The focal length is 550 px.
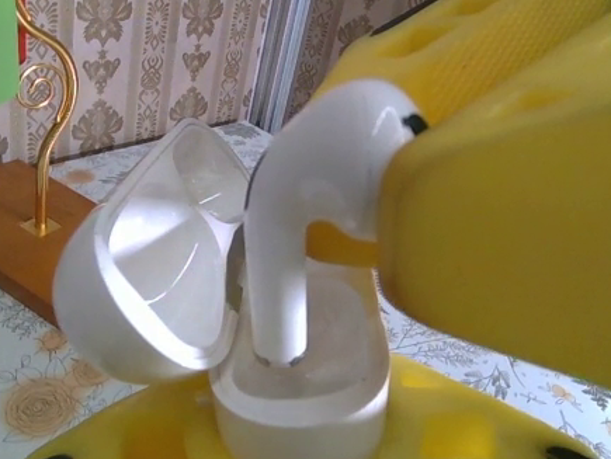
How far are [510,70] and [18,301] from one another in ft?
1.395

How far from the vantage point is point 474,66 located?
0.068 m

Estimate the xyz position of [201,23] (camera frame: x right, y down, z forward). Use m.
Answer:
(-0.132, -0.262, 0.675)

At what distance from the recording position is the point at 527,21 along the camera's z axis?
0.234 ft

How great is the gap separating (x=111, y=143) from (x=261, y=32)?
275mm

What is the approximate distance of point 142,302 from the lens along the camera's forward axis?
55mm

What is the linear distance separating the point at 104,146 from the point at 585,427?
57.0 cm

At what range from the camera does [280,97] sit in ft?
2.698

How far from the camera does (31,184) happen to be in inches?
20.16

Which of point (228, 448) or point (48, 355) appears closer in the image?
point (228, 448)

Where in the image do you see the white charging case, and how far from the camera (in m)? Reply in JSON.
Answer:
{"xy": [301, 413], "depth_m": 0.059}

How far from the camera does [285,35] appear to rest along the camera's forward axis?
2.515ft

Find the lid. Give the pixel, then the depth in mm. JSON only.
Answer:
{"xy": [146, 258], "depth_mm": 65}

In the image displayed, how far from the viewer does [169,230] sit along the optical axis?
0.072 m

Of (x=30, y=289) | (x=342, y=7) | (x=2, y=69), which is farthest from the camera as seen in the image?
(x=342, y=7)

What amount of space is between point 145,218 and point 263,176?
0.070ft

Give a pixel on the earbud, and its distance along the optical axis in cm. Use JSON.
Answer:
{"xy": [322, 188], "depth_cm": 5.1}

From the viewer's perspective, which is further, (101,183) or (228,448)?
(101,183)

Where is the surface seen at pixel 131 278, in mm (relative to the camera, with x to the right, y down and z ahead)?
(-19, 5, 60)

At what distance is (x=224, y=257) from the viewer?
0.257ft
